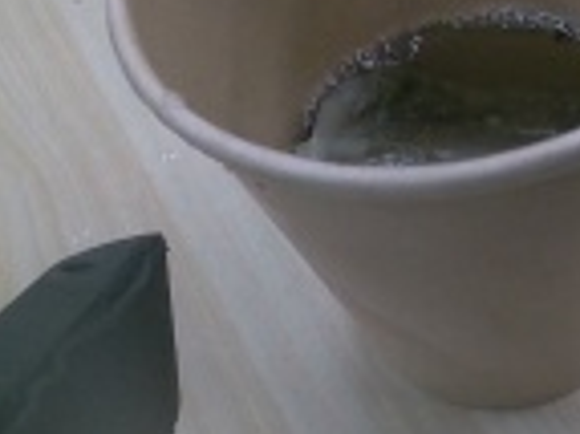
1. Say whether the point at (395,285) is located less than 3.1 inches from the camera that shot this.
No.
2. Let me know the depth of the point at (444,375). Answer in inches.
5.2 inches.
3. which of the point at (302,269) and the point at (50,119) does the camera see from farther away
The point at (50,119).
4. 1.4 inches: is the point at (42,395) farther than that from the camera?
Yes.
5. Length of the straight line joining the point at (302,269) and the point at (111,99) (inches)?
2.7 inches.
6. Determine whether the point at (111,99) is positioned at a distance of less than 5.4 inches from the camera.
No.
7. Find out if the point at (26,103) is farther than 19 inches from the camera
No.
